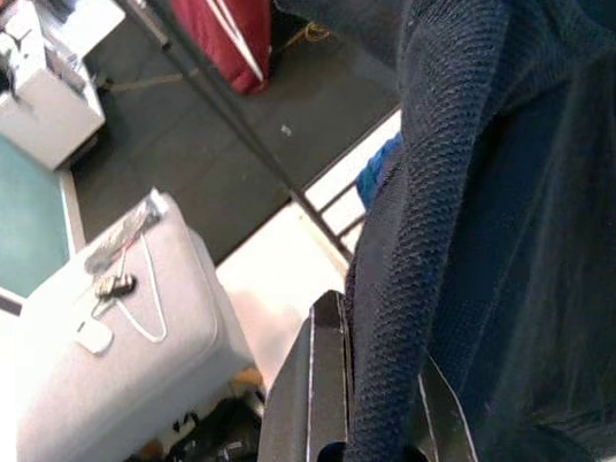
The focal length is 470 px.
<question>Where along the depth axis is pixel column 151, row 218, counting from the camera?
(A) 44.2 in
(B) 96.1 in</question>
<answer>(A) 44.2 in</answer>
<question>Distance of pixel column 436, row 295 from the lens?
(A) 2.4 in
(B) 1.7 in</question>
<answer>(A) 2.4 in</answer>
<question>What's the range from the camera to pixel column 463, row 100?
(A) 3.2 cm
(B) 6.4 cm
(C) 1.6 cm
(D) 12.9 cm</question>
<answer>(B) 6.4 cm</answer>
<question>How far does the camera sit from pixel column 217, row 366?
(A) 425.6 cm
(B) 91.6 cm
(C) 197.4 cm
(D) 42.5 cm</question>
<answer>(B) 91.6 cm</answer>
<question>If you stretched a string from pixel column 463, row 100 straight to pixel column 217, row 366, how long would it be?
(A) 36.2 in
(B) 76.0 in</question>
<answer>(A) 36.2 in</answer>
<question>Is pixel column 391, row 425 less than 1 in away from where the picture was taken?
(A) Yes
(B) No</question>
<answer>(B) No</answer>
